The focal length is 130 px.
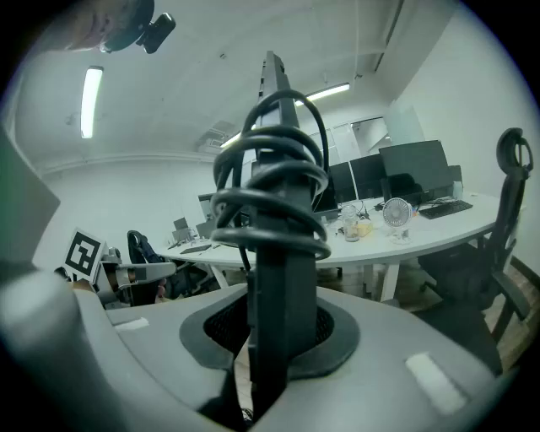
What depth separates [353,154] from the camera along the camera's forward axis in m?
2.602

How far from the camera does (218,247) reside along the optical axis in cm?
118.5

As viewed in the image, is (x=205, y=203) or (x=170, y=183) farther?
(x=205, y=203)

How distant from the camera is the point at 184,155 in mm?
2682

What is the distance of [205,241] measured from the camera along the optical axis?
161.9cm

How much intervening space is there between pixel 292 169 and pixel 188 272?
5.449 feet

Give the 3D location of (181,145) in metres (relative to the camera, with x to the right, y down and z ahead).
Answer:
(-2.551, -2.073, 2.951)

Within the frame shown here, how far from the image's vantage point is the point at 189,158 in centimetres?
287.3

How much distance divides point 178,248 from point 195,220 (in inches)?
66.77

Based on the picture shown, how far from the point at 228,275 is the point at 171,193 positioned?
249.7 cm

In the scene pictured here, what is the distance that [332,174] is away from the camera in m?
1.130

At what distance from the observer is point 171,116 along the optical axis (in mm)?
1919

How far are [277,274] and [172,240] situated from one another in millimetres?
2921

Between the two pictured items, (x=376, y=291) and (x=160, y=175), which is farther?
(x=160, y=175)

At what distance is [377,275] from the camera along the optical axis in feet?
3.680

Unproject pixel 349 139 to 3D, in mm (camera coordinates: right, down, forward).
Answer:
(1936, -1899, 2530)

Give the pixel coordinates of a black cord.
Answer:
(271, 182)

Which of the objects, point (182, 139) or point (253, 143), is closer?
point (253, 143)
